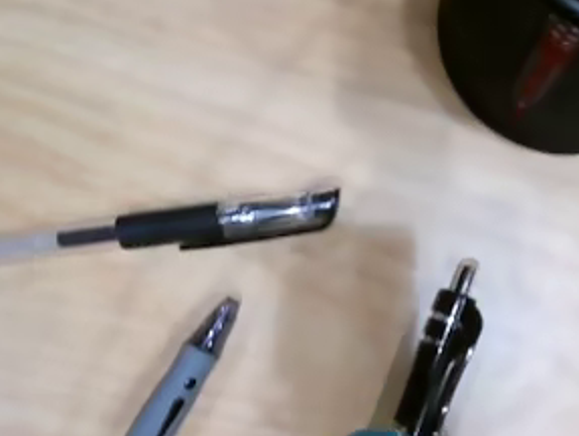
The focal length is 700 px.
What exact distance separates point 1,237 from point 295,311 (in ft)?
0.34

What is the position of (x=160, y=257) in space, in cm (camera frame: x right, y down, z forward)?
(-4.4, 1.4, 24.6)

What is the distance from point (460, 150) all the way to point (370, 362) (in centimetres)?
7.9

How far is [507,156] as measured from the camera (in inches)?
9.35

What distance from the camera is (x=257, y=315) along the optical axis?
0.24 metres

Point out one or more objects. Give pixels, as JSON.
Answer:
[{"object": "grey-blue pen", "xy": [146, 430]}]

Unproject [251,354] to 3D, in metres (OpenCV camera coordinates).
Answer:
(-0.013, 0.046, 0.237)

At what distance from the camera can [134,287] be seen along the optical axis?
245mm

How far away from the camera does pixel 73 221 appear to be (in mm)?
251

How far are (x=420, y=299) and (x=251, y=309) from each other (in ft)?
0.19

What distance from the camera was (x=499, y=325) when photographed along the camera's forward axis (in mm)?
228

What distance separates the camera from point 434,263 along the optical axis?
0.23 metres

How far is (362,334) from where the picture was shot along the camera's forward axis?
23.4 cm

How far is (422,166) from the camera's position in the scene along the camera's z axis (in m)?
0.24
